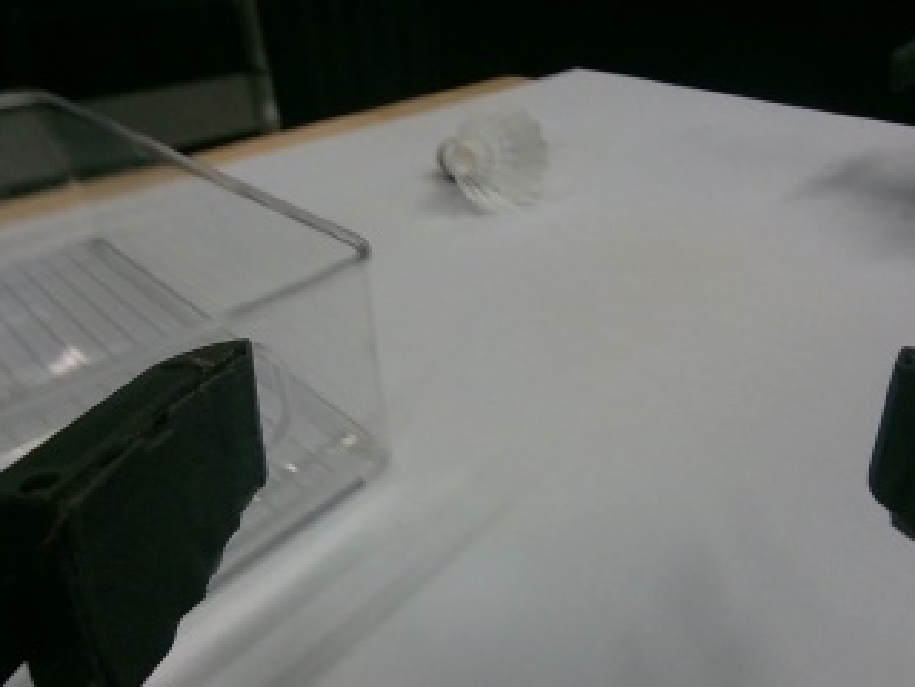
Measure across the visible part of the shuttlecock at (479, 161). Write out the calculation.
Actual span ≈ 6.8 cm
Edges: (438, 161), (547, 161)
Span in the image = 547 - 438 = 109 px
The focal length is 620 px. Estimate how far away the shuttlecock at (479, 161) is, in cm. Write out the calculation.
Depth = focal length · actual span / span in the image = 620 · 6.8 / 109 = 38.7 cm
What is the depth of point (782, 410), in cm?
23.2
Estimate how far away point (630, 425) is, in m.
0.223
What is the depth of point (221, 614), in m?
0.160
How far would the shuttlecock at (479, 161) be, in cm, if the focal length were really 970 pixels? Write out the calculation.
Depth = focal length · actual span / span in the image = 970 · 6.8 / 109 = 60.5 cm
